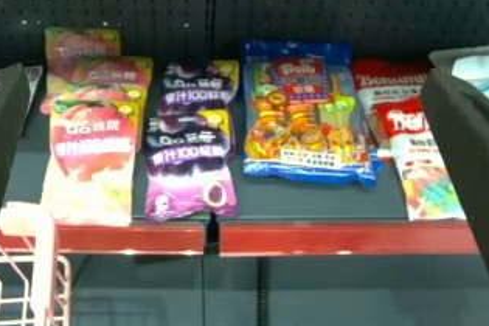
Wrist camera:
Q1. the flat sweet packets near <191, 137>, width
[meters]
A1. I'd say 0.098m.

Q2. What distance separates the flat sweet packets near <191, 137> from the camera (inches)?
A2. About 25.9in.

